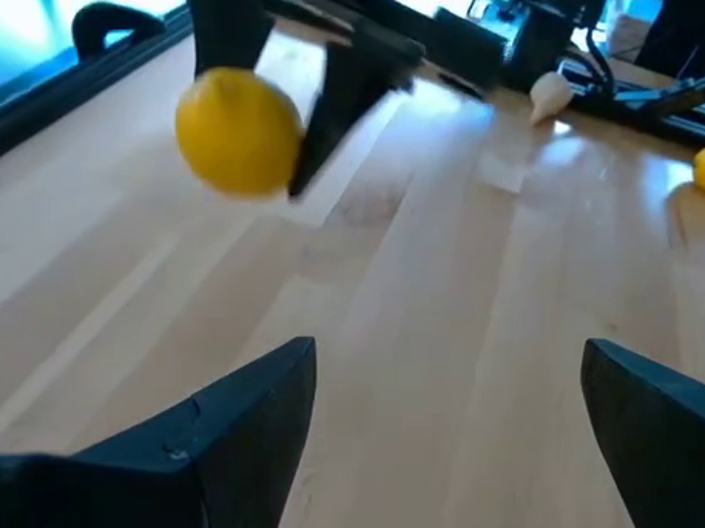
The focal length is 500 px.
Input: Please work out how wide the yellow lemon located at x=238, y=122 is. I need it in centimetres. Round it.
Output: Looks like 5 centimetres.
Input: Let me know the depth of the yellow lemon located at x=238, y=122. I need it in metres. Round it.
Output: Around 0.20 metres.
